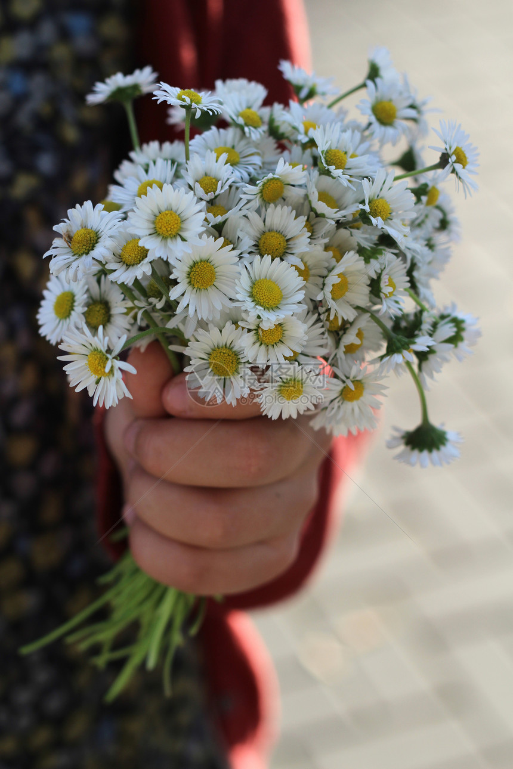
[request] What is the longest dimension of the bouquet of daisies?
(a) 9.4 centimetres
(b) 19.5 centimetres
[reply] b
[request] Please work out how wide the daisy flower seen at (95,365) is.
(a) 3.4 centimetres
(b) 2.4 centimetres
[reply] b
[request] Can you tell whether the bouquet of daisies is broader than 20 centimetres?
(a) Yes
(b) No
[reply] b
